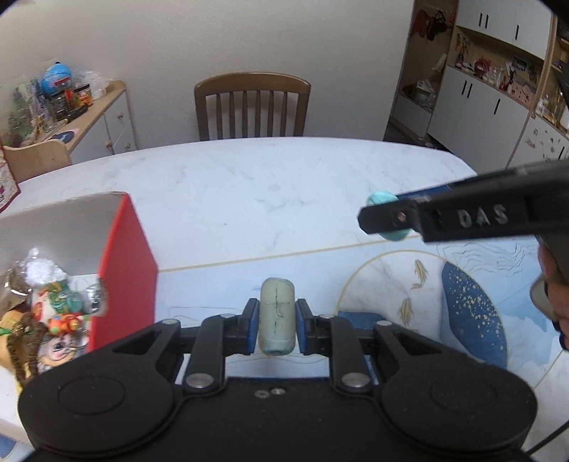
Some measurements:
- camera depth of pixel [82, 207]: 0.20 m
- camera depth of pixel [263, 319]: 0.14 m
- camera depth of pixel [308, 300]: 0.27 m
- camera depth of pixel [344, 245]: 0.33 m
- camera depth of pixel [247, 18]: 0.74 m
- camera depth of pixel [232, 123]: 0.99 m
